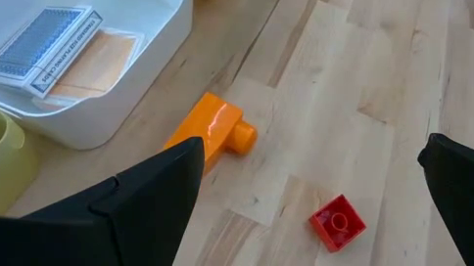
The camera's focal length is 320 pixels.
**If image x increased to the left instead, would the x of the orange block at pixel (x=214, y=123) minus the x of the red block at pixel (x=338, y=225) be negative or positive?
[a] negative [b] positive**
b

**Suppose a calibration error shifted a marker from the red block at pixel (x=338, y=225) to the orange block at pixel (x=214, y=123). In which direction is the shift, right or left?
[a] right [b] left**
b

